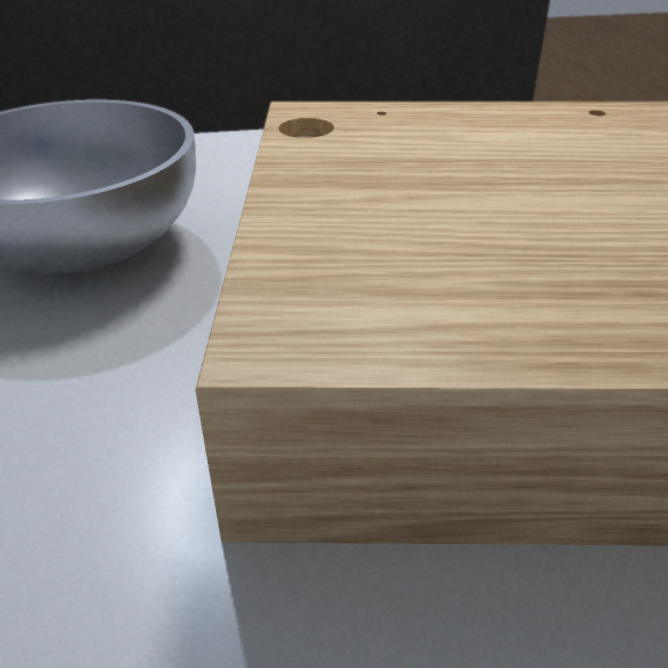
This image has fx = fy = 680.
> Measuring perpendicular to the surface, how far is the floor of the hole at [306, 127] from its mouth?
0.8 centimeters.
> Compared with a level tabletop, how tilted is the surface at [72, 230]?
82°.
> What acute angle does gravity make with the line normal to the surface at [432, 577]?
0°.
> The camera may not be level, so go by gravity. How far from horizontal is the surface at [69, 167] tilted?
55°.
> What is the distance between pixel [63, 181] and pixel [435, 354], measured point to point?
26.3 centimeters.
